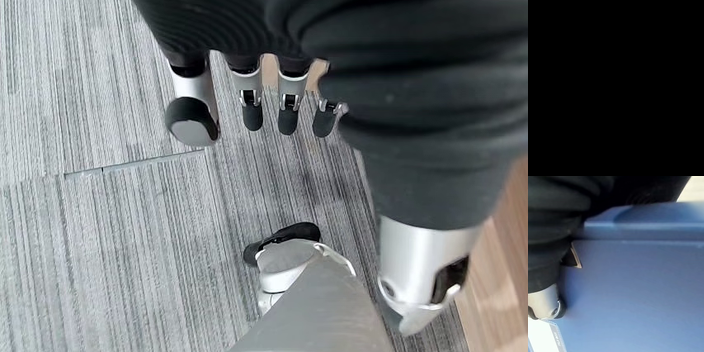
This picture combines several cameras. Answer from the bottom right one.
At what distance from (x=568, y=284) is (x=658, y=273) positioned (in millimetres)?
59

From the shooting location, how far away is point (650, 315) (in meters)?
0.081

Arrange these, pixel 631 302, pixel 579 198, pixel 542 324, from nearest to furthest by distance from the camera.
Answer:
pixel 579 198, pixel 631 302, pixel 542 324

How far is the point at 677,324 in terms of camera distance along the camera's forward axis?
0.255 ft

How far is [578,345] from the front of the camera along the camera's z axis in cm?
11.0

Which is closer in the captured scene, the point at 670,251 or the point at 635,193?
the point at 670,251

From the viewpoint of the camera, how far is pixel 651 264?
69 millimetres

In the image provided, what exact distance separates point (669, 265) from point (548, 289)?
6.9cm

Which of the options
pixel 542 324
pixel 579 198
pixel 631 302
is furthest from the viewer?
pixel 542 324

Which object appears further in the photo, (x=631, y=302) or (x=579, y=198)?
(x=631, y=302)

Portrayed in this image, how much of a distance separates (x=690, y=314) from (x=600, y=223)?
64mm

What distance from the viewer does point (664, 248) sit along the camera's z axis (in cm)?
6.6

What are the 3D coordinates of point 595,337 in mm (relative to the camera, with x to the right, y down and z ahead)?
(-15, 56, 99)

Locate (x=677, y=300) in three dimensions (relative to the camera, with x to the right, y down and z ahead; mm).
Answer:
(30, 18, 73)

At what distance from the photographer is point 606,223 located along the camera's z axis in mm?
68

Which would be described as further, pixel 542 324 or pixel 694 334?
pixel 542 324

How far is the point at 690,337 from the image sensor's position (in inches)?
3.09

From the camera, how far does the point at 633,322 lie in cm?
8.5

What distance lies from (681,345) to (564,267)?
8.5 centimetres

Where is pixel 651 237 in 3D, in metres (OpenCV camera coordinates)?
(0.016, -0.012, 0.066)

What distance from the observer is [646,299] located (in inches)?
3.06

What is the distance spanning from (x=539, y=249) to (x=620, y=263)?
4.2 centimetres

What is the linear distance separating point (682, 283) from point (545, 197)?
7.0 cm
